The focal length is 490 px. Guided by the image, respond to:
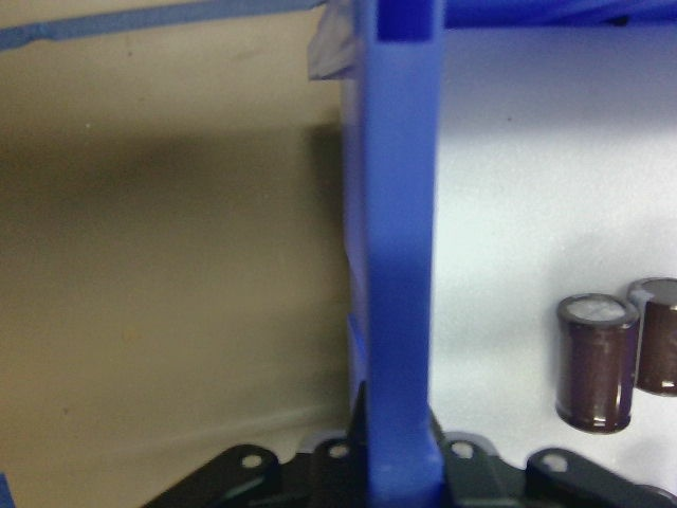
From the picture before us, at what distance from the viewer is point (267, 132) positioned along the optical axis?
0.275 meters

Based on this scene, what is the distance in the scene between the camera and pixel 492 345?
317 millimetres

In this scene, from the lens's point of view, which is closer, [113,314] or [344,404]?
[113,314]

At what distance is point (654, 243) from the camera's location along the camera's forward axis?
315 millimetres

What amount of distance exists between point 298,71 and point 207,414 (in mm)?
209

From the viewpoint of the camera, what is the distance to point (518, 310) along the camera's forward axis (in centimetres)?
31.4

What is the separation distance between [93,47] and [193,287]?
13.7 centimetres

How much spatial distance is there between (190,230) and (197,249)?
0.037 feet

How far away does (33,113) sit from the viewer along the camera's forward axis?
0.844 ft

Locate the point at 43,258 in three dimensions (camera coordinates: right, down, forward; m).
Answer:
(-0.166, 0.002, 0.271)

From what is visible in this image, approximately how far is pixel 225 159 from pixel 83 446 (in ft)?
0.627

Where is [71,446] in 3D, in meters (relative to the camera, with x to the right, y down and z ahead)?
(-0.162, 0.114, 0.291)

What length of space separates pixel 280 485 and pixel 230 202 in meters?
0.199

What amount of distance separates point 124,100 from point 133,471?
0.219m

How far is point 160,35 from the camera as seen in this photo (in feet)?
0.846

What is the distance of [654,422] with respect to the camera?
13.64 inches

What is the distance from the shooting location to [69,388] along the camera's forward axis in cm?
28.5

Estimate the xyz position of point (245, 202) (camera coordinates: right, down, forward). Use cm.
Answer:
(-5.5, -3.0, 27.9)

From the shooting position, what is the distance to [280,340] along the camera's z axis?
11.71 inches
